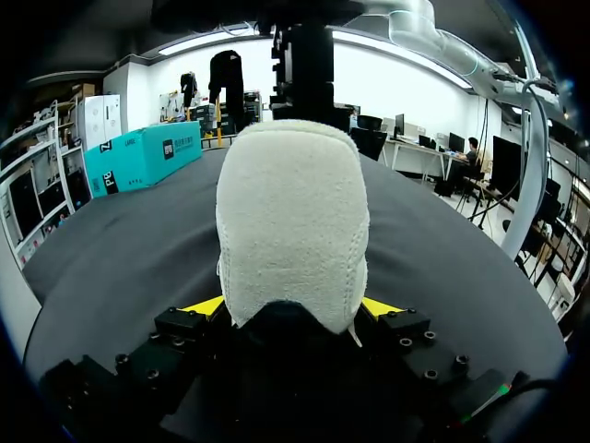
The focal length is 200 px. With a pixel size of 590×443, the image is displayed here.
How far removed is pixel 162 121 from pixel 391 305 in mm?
3999

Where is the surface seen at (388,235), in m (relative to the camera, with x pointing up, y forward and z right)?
(-0.012, 0.215, 0.115)

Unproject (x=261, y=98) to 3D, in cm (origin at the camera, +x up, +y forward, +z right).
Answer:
(184.5, 235.0, -46.1)

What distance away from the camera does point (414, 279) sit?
15.1 cm

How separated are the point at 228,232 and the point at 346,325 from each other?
0.062 metres

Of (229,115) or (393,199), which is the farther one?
(229,115)

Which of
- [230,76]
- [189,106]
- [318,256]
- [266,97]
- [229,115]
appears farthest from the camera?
[266,97]

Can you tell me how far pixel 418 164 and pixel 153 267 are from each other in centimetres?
443.5

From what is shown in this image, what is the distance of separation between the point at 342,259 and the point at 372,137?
213.4 cm

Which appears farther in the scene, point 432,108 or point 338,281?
point 432,108

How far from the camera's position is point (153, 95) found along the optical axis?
2296 mm

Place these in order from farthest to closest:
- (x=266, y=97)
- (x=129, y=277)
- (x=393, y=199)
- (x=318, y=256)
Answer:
(x=266, y=97) → (x=393, y=199) → (x=129, y=277) → (x=318, y=256)

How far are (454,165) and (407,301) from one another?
14.361ft

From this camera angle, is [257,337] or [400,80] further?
[400,80]

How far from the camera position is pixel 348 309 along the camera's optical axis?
0.071 m

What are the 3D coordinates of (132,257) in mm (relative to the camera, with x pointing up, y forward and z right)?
(-36, 166, -187)

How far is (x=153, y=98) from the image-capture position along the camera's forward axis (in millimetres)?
2324

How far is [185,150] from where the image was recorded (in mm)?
571

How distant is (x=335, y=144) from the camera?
5.9 centimetres

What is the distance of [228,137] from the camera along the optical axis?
244.2 cm

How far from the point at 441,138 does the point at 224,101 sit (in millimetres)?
4188

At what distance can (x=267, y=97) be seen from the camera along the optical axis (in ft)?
8.595

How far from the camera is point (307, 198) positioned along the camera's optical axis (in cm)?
6.0
